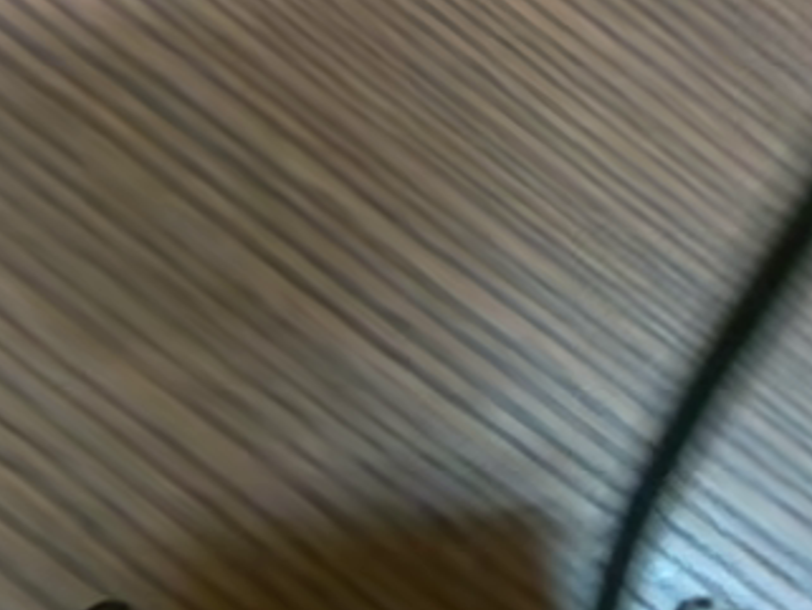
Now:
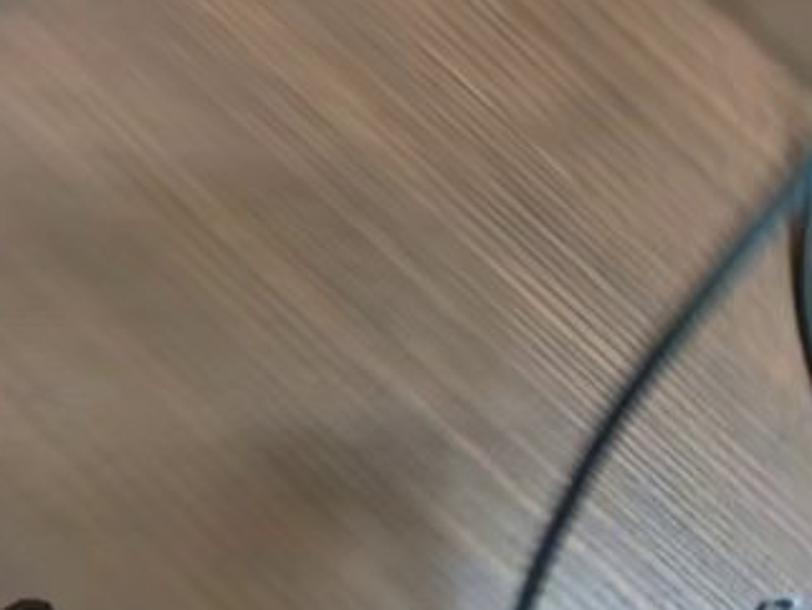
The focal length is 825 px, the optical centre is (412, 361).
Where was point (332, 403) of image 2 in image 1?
[59, 117]
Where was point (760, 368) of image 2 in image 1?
[800, 5]
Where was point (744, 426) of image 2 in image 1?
[777, 103]
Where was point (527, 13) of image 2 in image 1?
out of view
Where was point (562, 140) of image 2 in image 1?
out of view
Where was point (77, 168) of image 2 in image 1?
out of view
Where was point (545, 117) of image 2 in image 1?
out of view
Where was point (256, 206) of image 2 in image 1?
out of view
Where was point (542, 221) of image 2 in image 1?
out of view
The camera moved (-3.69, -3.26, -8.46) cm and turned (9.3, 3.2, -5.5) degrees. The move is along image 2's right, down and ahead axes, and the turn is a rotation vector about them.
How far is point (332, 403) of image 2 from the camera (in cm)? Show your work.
In image 1: (59, 117)
Lens distortion: small
Corrected for the turn = (59, 117) rotated by (-9.3, -3.2, 5.5) degrees = (36, 219)
Shift in x = 36 - 332 = -296 px
Pixels from centre = 36 - 412 = -376 px
Depth = (focal length · move right - pixels from centre · move ahead) / shift = (825 · (-3.69) - (-376) · (-8.46)) / (-296) = (-3044.25 - 3180.96) / (-296) = -6225.21 / (-296) = 21.0 cm
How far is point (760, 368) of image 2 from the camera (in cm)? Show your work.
In image 1: (800, 5)
Lens distortion: small
Corrected for the turn = (800, 5) rotated by (-9.3, -3.2, 5.5) degrees = (751, 194)
Shift in y = 194 - 368 = -174 px
Pixels from centre = 194 - 361 = -167 px
Depth = (focal length · move down - pixels from centre · move ahead) / shift = (825 · (-3.26) - (-167) · (-8.46)) / (-174) = (-2689.5 - 1412.82) / (-174) = -4102.32 / (-174) = 23.6 cm
